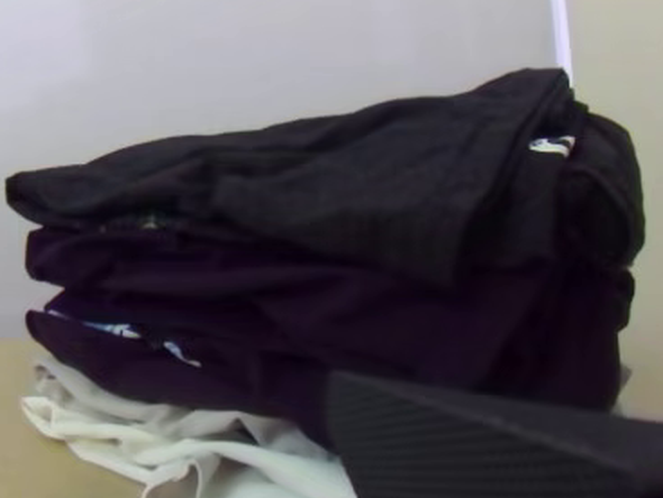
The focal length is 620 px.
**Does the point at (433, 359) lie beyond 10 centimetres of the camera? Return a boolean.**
True

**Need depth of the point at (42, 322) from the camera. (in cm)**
Approx. 34.5 centimetres

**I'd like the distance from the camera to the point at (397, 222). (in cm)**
Approx. 22.7 centimetres

